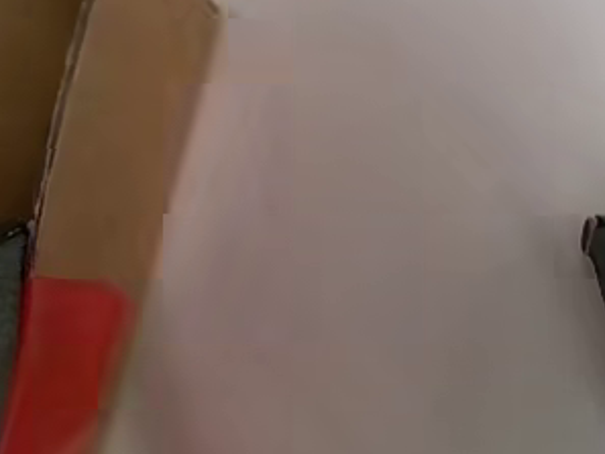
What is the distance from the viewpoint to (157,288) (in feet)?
0.43

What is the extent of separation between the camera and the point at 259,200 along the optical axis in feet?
0.41

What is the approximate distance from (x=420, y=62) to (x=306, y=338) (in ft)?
0.14

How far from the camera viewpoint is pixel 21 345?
9.4 centimetres

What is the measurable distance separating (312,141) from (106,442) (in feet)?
0.19

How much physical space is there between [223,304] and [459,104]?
0.05 meters

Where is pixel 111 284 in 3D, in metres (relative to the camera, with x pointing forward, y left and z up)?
(0.115, 0.027, -0.008)

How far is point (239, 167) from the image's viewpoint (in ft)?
0.42

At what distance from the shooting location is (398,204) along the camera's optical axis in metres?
0.12

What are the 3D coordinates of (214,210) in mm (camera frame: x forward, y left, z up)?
(130, 14, 3)

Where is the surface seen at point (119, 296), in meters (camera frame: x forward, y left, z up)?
(0.119, 0.027, -0.010)

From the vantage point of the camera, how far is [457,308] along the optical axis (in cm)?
10.8

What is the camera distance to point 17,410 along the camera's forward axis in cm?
10.2

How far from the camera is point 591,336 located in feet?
0.33

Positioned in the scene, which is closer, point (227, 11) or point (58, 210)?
point (58, 210)

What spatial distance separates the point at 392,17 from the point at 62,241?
0.06m

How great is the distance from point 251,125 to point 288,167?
0.036 ft

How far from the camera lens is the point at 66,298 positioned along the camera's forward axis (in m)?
0.10
